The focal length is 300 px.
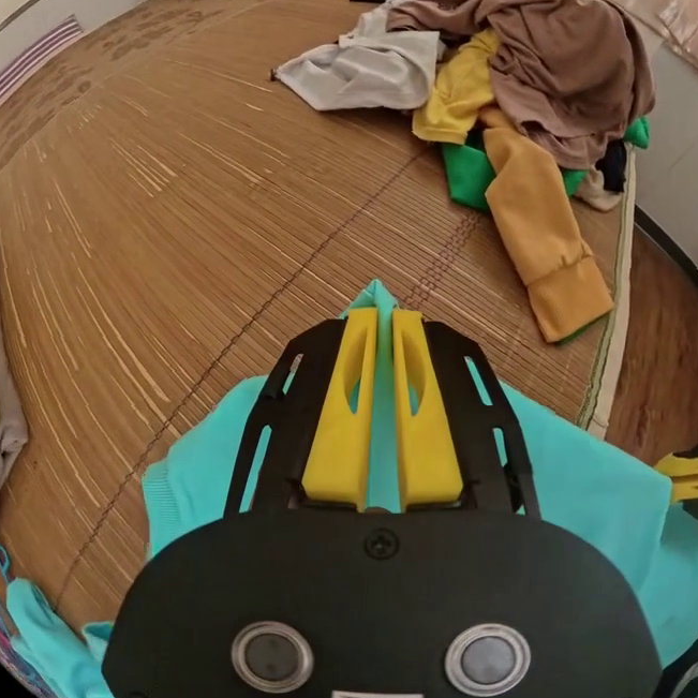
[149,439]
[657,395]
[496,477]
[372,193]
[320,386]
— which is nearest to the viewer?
[496,477]

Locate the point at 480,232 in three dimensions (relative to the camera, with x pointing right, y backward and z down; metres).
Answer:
(0.129, -0.265, -0.115)

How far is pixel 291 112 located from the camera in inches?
12.34

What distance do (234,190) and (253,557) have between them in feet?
1.042

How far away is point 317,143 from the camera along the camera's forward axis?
296 millimetres

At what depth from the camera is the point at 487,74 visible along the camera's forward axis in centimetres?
23.8

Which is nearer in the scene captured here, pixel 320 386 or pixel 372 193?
pixel 320 386

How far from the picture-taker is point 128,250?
25.5cm

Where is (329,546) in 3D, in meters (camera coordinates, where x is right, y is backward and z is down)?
(-0.005, -0.052, 0.037)

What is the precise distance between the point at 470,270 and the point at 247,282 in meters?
0.197

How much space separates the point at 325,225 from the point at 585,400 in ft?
0.945

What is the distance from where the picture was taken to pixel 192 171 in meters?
0.283

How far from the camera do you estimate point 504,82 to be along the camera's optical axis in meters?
0.230

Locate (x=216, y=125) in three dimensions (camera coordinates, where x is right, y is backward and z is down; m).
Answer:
(-0.185, -0.307, -0.278)

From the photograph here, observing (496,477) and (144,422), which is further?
(144,422)

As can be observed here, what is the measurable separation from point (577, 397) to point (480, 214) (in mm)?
204

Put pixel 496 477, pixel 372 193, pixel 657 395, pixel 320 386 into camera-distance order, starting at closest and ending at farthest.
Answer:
1. pixel 496 477
2. pixel 320 386
3. pixel 372 193
4. pixel 657 395

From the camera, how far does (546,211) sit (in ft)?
0.711

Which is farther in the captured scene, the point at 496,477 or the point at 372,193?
the point at 372,193

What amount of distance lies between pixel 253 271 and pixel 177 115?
32.0 centimetres

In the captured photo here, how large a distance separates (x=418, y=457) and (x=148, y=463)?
0.229m

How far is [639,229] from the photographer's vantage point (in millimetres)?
994

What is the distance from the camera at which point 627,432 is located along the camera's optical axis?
78.3 centimetres
